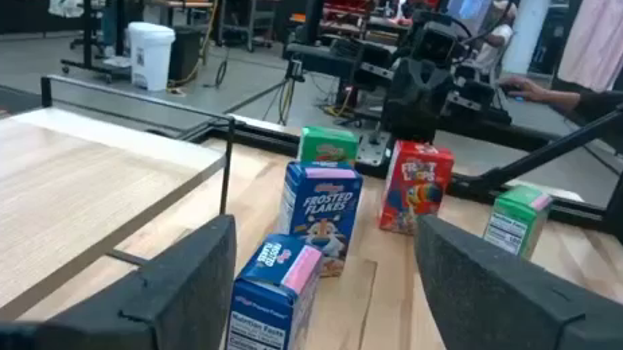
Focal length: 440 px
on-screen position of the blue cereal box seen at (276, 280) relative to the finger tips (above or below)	below
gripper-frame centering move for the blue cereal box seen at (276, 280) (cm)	left: 1.7, down: 10.5
